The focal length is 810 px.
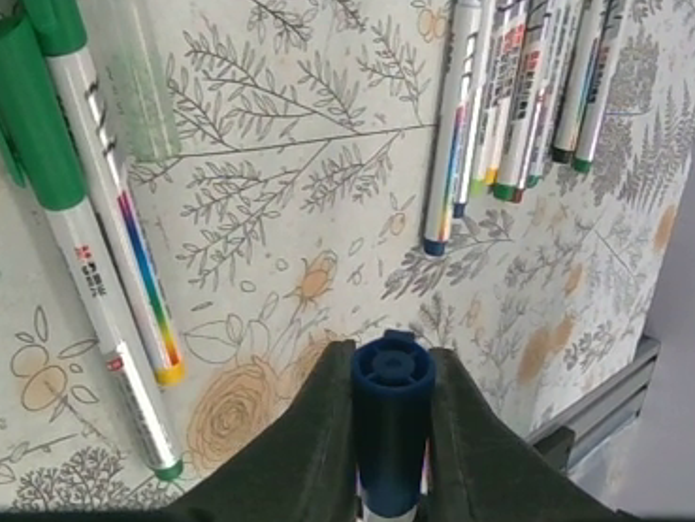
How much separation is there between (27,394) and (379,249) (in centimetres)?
14.5

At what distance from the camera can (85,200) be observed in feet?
0.63

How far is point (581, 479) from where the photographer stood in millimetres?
662

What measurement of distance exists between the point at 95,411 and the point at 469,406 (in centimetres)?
14.8

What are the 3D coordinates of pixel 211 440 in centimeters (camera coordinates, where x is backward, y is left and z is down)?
(-27.1, 4.4, 5.9)

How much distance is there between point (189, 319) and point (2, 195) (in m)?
0.07

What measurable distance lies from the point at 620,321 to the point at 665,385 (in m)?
0.17

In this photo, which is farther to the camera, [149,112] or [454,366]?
[149,112]

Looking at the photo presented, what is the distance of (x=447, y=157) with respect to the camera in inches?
12.36

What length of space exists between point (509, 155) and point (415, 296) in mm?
77

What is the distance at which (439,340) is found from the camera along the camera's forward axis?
377 millimetres

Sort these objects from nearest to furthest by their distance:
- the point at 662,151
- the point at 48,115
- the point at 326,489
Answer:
the point at 326,489 < the point at 48,115 < the point at 662,151

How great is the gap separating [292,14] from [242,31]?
0.068 feet

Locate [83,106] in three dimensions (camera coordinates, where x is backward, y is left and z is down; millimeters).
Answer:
(-182, 57, -34)

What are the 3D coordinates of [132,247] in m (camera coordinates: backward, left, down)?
(-0.205, 0.053, -0.003)

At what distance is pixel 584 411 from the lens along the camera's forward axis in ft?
2.02

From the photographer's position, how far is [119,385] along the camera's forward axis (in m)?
0.23

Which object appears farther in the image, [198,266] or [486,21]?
[486,21]

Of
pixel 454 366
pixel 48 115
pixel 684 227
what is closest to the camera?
pixel 454 366

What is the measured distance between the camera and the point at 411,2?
0.914 ft

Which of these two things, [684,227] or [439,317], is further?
[684,227]

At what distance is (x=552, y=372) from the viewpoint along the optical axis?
0.52 meters

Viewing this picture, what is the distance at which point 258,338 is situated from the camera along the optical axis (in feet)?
0.90
